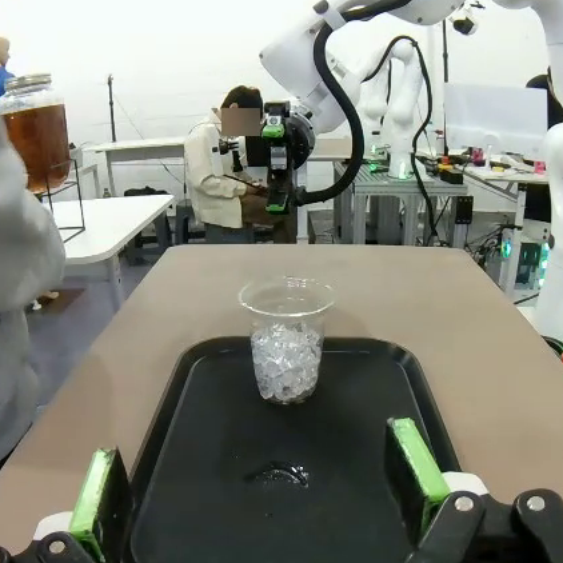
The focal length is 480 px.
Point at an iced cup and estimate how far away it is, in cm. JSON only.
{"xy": [287, 362], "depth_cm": 43.6}
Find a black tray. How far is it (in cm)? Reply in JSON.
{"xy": [263, 499], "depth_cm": 35.7}
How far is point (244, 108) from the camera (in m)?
2.473
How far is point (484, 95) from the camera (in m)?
2.124
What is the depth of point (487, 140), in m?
2.221
